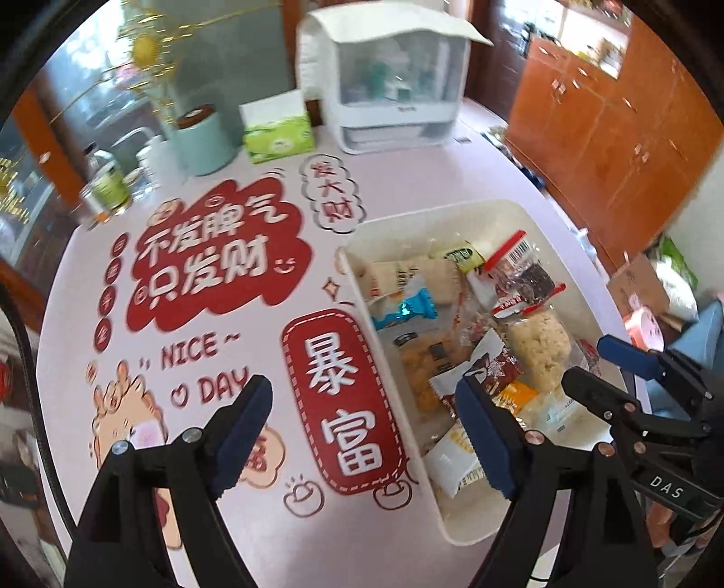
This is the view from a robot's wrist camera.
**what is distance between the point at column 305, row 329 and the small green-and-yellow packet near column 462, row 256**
Best guess: 0.217 m.

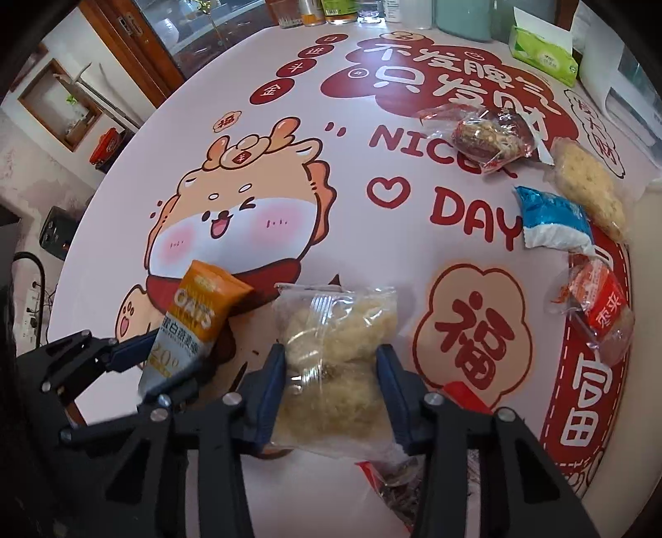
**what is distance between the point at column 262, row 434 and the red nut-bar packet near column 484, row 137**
Best guess: 0.208 m.

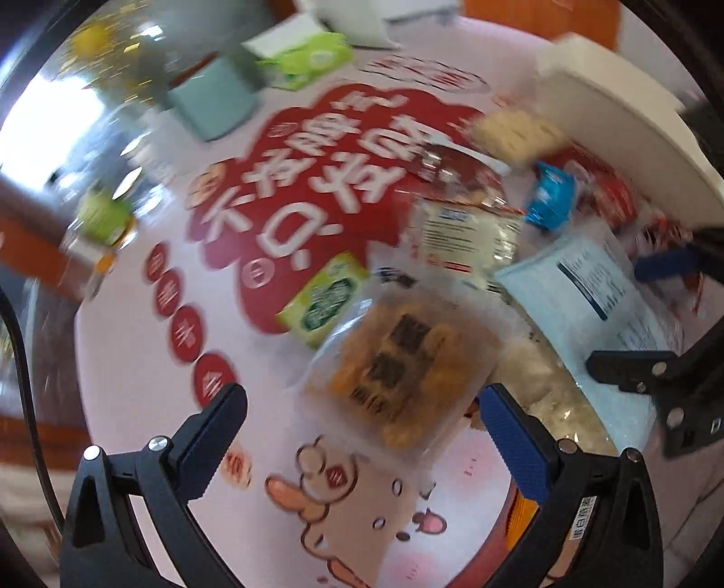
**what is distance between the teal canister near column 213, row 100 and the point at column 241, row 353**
Best guess: 0.361 m.

